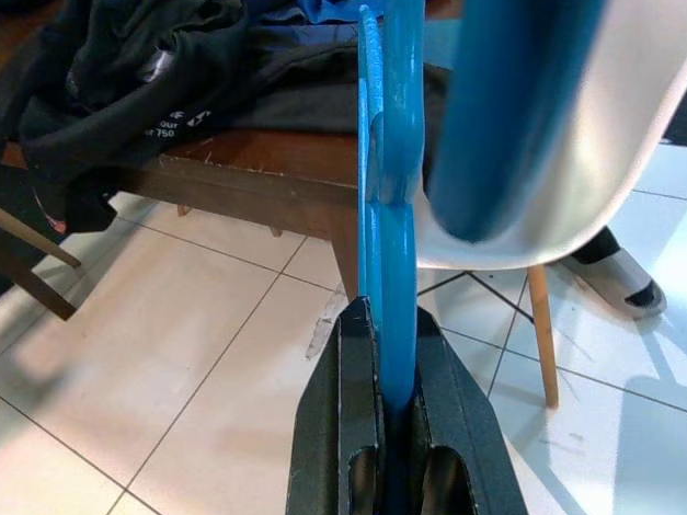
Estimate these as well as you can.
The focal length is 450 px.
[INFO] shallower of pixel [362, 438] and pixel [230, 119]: Pixel [362, 438]
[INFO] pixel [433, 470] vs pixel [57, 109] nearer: Pixel [433, 470]
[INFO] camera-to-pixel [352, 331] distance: 84 millimeters
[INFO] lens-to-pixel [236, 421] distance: 912 millimeters
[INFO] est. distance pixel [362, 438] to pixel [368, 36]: 109 millimeters
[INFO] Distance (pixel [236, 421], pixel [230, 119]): 753 millimeters
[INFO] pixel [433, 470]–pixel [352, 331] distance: 28 millimeters
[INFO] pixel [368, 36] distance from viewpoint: 126 millimeters
